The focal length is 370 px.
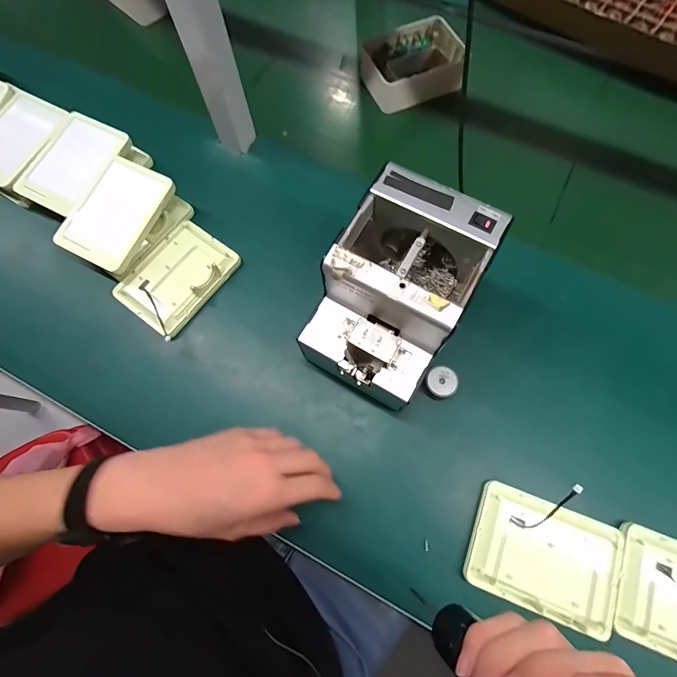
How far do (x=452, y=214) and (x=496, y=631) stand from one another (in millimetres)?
293

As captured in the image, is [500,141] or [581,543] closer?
[581,543]

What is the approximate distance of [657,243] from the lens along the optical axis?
45.0 centimetres

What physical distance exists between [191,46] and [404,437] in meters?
0.50

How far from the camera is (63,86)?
745 millimetres

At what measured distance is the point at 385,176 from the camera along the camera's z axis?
337mm

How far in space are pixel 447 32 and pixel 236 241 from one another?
0.46m

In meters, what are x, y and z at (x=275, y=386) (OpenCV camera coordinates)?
(-0.072, 0.055, 0.426)

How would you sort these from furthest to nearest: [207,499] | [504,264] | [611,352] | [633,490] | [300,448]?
[504,264], [611,352], [633,490], [300,448], [207,499]

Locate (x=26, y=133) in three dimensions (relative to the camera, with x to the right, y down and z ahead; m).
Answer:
(-0.481, -0.316, 0.577)

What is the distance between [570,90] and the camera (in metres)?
0.60

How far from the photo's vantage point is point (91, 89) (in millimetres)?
805

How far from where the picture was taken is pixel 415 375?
13.86 inches

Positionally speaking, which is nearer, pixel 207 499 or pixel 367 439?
pixel 207 499

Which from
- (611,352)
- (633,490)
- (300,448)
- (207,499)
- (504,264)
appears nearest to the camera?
(207,499)

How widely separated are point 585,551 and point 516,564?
2.66 inches

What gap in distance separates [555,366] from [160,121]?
1096 millimetres

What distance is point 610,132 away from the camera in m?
0.60

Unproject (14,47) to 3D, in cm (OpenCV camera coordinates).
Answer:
(-53.1, -47.6, 61.3)

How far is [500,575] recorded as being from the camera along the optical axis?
0.35 meters

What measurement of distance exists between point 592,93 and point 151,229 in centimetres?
70.2

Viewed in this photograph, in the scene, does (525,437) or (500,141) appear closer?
(525,437)

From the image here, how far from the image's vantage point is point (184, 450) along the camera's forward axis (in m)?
0.30
